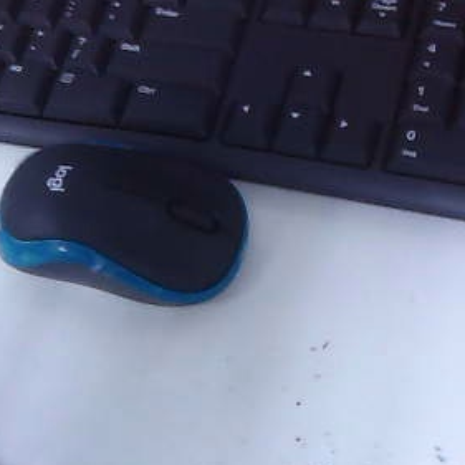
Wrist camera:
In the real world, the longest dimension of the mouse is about 9 centimetres.
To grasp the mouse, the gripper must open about 5 centimetres.
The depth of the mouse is 27 centimetres.
